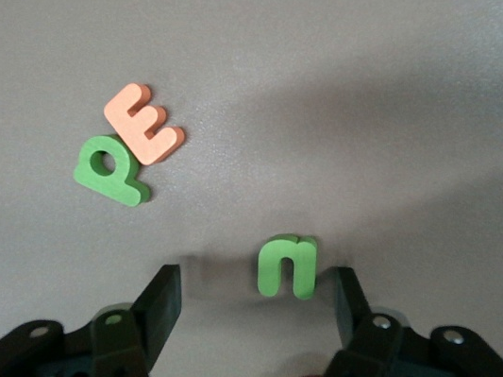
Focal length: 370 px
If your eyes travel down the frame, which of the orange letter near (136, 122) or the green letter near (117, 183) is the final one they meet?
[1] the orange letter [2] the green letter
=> 2
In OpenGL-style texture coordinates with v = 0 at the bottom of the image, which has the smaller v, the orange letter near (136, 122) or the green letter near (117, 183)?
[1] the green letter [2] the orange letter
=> 1
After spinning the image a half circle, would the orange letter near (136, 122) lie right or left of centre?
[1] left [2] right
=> 2
